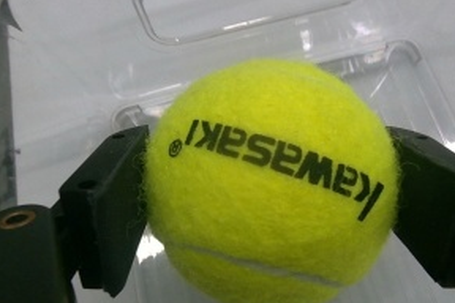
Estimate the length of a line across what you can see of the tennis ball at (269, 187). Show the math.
Physical size: about 6.5 cm
Opposite edges: (146, 187), (397, 187)
Size in the image = 397 - 146 = 251 px
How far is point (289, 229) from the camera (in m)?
0.076
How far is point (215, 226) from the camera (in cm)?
7.8
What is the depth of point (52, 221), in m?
0.073
